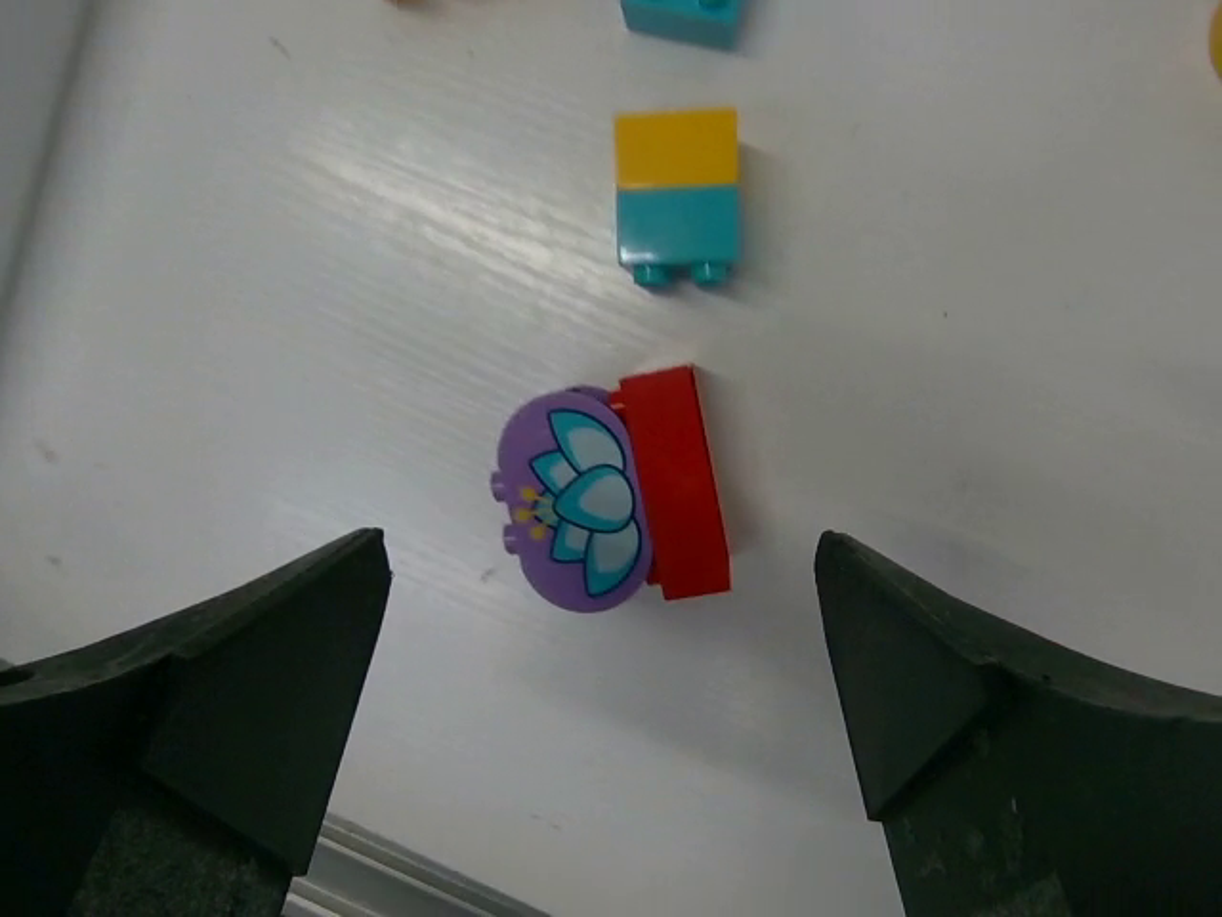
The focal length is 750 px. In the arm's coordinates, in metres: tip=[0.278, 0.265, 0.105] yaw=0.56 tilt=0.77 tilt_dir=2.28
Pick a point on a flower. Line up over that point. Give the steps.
Flower: at (587, 501)
Spot straight below the gripper: (637, 499)
Error right in the picture ≈ -0.014 m
Error up in the picture ≈ -0.001 m
Picture right, in the arm's axes = (cos(yaw), sin(yaw)) = (cos(0.56), sin(0.56)) = (0.847, 0.531)
Picture up, in the arm's axes = (-sin(yaw), cos(yaw)) = (-0.531, 0.847)
Move = error right × picture right + error up × picture up = -0.014 × (0.847, 0.531) + (-0.001) × (-0.531, 0.847) = (-0.011, -0.008) m
Goal = tip + move = (0.278, 0.265) + (-0.011, -0.008) = (0.267, 0.257) m
Distance to move = √((-0.011)² + (-0.008)²) = 0.014 m
Lined up before the move (within 0.02 m)? 0.014 < 0.02, so yes
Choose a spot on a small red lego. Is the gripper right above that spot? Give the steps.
Small red lego: at (655, 405)
Spot straight below the gripper: (637, 499)
Error right in the picture ≈ 0.006 m
Error up in the picture ≈ 0.026 m
Picture right, in the arm's axes = (cos(yaw), sin(yaw)) = (cos(0.56), sin(0.56)) = (0.847, 0.531)
Picture up, in the arm's axes = (-sin(yaw), cos(yaw)) = (-0.531, 0.847)
Move = error right × picture right + error up × picture up = 0.006 × (0.847, 0.531) + 0.026 × (-0.531, 0.847) = (-0.009, 0.025) m
Goal = tip + move = (0.278, 0.265) + (-0.009, 0.025) = (0.269, 0.290) m
Distance to move = √((-0.009)² + 0.025²) = 0.027 m
Lined up (within 0.02 m)? 0.027 ≥ 0.02, so no
